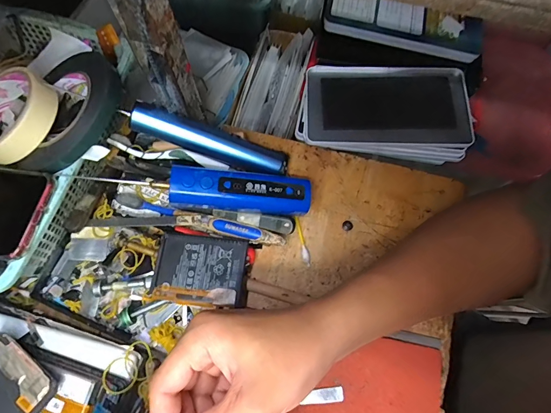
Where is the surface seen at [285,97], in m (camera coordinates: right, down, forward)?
(0.014, -0.160, 0.504)

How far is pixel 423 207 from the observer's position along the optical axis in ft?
1.18

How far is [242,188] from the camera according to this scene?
310 millimetres

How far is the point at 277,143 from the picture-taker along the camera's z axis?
15.26 inches

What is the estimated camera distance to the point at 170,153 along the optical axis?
35.7 centimetres

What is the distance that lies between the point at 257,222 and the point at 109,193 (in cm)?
15.9

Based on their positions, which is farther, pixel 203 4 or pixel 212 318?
pixel 203 4

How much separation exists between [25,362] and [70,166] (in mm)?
161

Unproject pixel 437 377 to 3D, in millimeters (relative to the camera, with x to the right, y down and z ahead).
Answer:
(145, 154, 309)

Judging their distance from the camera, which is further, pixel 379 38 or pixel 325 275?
pixel 379 38

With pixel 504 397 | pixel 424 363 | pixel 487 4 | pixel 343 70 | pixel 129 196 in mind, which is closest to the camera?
pixel 487 4

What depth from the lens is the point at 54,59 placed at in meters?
0.35

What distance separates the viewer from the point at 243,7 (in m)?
0.54

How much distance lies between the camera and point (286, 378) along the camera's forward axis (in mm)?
201

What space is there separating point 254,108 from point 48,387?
0.40m

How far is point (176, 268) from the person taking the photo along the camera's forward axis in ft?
1.04

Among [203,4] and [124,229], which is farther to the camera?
[203,4]

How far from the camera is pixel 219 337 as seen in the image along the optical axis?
8.25 inches

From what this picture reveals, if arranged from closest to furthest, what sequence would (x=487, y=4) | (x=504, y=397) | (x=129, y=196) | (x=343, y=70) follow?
(x=487, y=4) → (x=504, y=397) → (x=129, y=196) → (x=343, y=70)

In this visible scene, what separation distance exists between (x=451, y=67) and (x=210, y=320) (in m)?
0.37

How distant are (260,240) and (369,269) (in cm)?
11.3

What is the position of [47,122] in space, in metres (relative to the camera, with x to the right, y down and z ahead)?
(-0.209, -0.077, 0.311)

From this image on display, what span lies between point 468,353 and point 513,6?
31.8 centimetres
